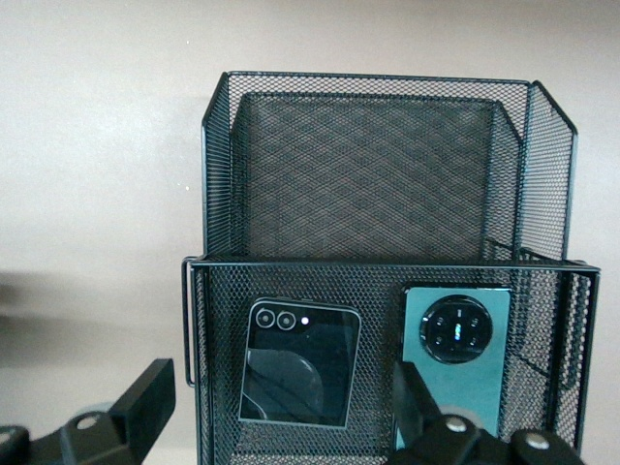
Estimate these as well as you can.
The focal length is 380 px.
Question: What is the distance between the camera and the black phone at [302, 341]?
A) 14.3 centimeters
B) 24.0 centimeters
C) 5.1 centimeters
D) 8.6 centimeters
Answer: B

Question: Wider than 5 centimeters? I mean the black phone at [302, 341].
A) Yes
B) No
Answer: A

